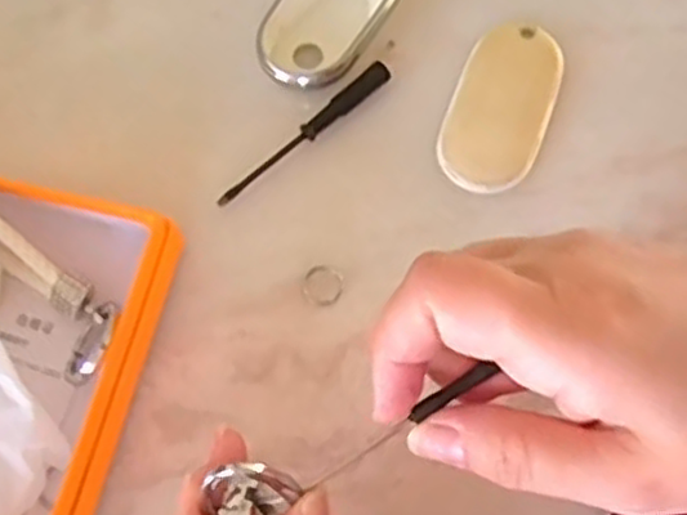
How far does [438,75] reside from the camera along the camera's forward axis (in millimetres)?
356

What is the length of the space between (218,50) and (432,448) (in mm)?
211

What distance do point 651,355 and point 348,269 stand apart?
0.484 feet

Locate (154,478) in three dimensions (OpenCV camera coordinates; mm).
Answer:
(-68, 80, 309)

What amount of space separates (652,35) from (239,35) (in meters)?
0.176

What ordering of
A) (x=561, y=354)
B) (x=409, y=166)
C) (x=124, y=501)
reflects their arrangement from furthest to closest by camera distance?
1. (x=409, y=166)
2. (x=124, y=501)
3. (x=561, y=354)

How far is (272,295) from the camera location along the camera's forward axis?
329 millimetres

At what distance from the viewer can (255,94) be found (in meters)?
0.356

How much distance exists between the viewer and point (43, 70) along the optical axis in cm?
36.5

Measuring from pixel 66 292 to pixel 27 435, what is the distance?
5.5cm

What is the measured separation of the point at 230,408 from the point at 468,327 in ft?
0.448

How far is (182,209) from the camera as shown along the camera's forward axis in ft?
1.120

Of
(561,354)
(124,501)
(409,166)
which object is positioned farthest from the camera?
(409,166)

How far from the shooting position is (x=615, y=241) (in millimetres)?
232

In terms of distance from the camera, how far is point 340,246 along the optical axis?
0.334m

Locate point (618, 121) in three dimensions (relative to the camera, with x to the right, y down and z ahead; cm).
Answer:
(11.1, -5.5, 34.7)

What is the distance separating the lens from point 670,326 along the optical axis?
8.23 inches

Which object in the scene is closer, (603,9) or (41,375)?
(41,375)

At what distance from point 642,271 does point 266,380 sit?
0.495ft

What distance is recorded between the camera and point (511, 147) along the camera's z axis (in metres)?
0.340

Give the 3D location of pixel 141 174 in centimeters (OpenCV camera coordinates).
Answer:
(-8.2, -3.4, 34.7)

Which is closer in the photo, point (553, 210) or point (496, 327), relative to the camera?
point (496, 327)
